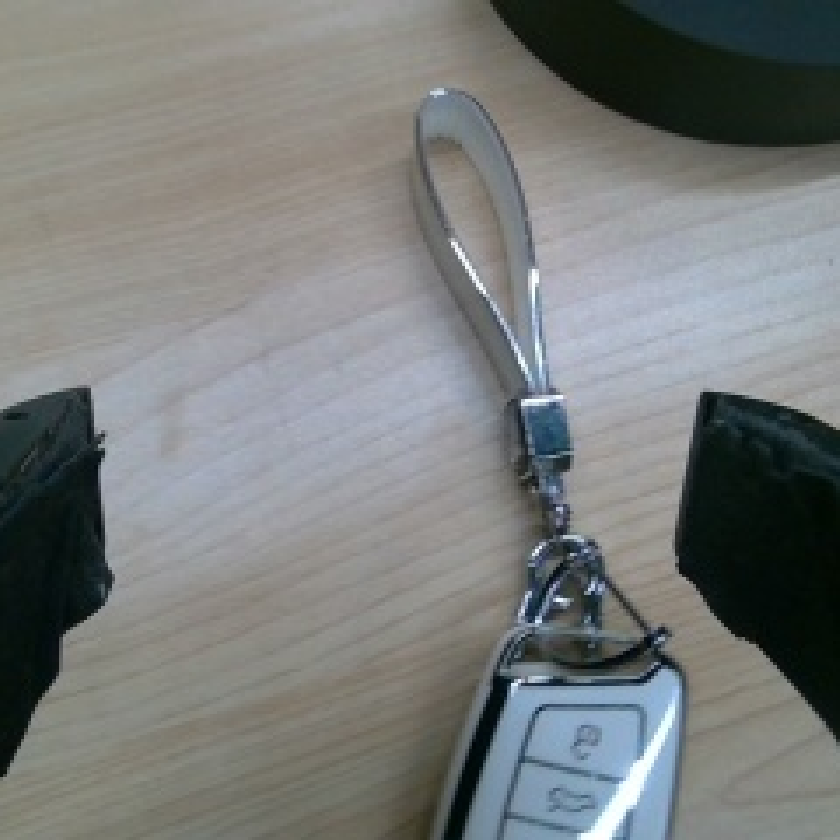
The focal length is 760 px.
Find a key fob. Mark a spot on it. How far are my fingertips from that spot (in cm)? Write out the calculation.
Where the fingertips would meet: at (380, 470), depth ~ 11.4 cm
Key fob: at (565, 764), depth ~ 13.6 cm
Ahead = object depth - fingertip depth = 13.6 - 11.4 = 2.2 cm
Right of the fingertips ~ 3.5 cm
Down from the fingertips ~ 5.5 cm
Straight-line distance = sqrt(ahead**2 + right**2 + down**2) = sqrt(2.2**2 + 3.5**2 + 5.5**2) = 6.9 cm
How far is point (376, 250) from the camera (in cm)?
18.3
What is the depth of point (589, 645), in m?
0.144
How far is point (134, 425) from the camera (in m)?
0.175
